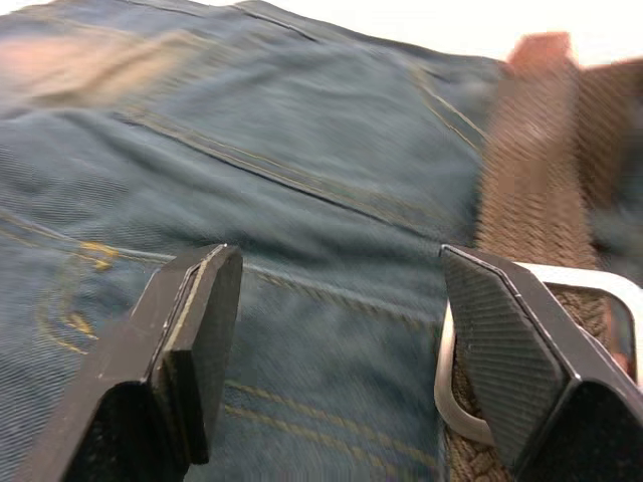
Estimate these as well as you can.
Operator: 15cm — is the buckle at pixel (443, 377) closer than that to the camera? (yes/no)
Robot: Yes
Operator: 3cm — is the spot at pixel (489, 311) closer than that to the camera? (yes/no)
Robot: No
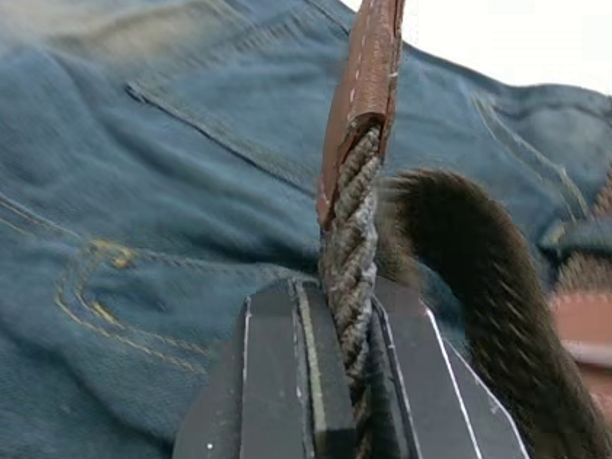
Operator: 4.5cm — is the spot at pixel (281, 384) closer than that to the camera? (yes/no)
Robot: No
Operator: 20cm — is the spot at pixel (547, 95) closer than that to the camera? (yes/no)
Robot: No
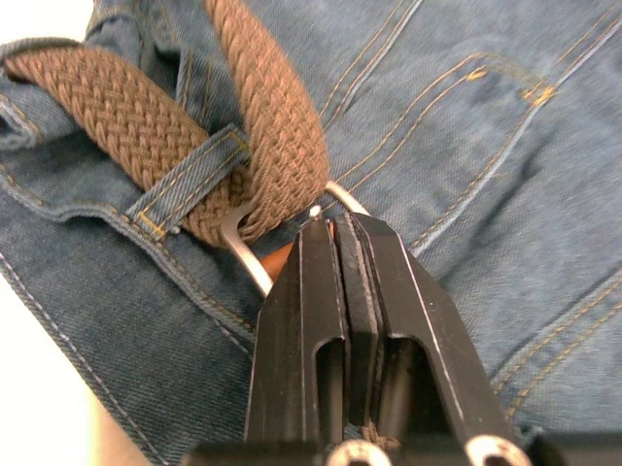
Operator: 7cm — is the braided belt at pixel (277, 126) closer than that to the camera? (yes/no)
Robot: No
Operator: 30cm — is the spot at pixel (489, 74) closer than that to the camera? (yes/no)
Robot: Yes
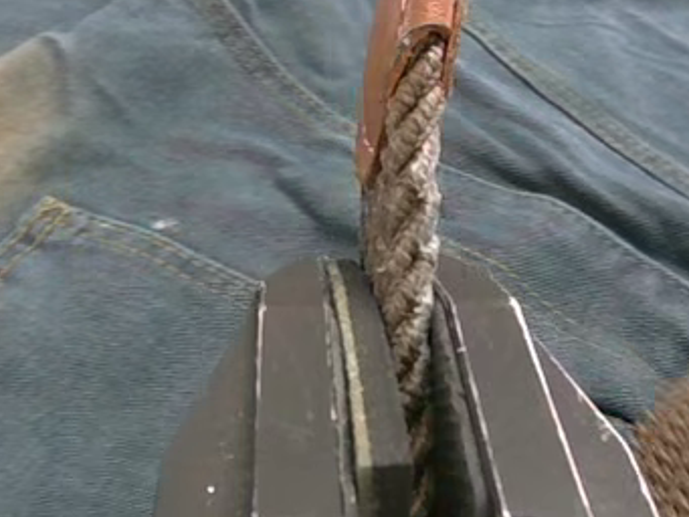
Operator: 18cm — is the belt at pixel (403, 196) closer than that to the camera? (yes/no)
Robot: Yes
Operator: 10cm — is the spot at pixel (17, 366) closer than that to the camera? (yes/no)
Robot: No
